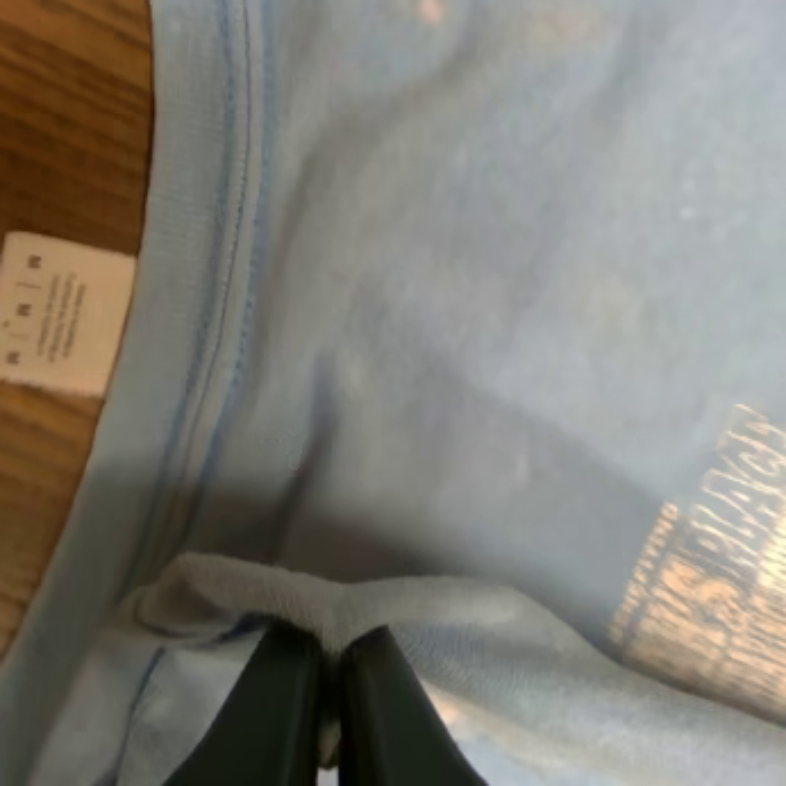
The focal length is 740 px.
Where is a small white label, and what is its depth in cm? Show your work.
Position in the image: (67, 282)
Edge pixels: (42, 386), (72, 244)
Apparent size = sqrt((72 - 42)^2 + (386 - 244)^2) = 145 px
Actual size ≈ 2.6 cm
Distance from the camera = focal length * actual size / apparent size = 740 * 2.6 / 145 = 13.3 cm
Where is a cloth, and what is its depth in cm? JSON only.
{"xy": [591, 332], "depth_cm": 15.6}
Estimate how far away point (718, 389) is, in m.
0.164
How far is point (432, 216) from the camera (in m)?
0.145
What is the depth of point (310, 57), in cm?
13.7
